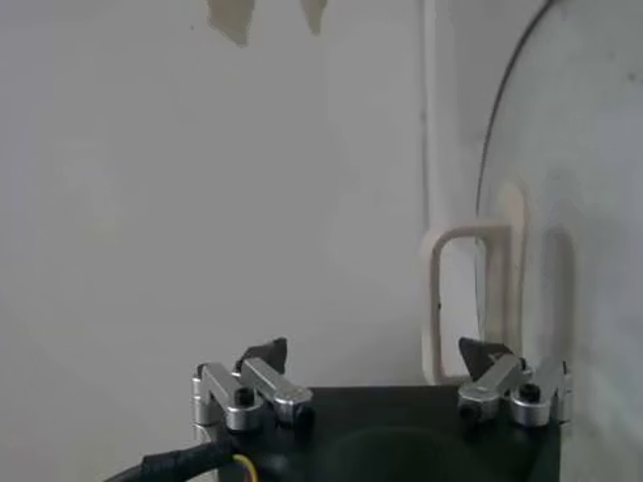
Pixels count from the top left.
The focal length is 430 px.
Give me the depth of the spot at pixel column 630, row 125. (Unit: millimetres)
157mm.
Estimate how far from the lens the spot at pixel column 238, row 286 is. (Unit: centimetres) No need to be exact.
67cm.
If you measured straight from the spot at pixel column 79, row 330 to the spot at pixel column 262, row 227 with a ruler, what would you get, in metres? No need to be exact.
0.35m.
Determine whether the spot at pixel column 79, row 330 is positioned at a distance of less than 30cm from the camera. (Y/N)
N.
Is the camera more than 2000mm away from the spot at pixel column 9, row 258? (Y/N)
N.
